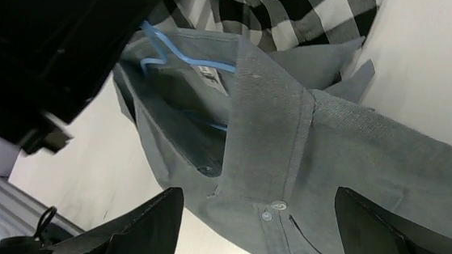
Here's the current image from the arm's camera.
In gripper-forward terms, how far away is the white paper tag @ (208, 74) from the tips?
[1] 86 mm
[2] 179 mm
1
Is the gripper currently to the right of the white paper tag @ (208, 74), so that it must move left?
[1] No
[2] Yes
2
